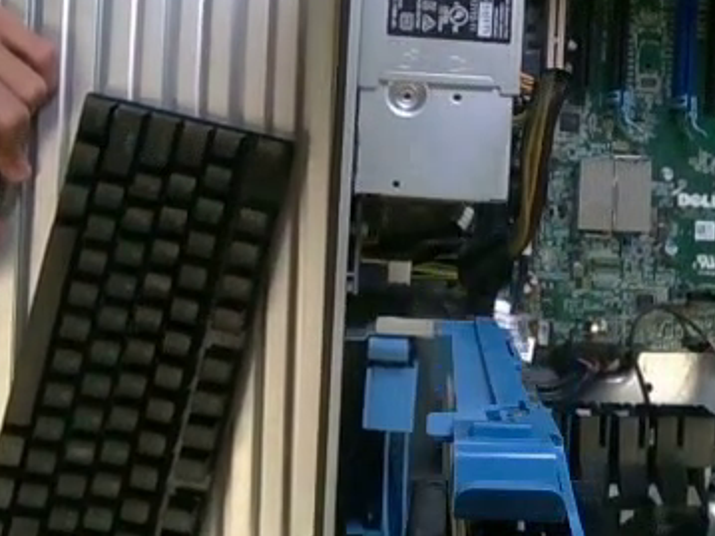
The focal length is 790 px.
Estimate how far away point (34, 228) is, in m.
0.467
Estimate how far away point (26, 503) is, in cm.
43.7
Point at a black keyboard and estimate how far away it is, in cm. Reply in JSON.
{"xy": [156, 262], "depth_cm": 44.1}
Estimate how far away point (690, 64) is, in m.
0.472
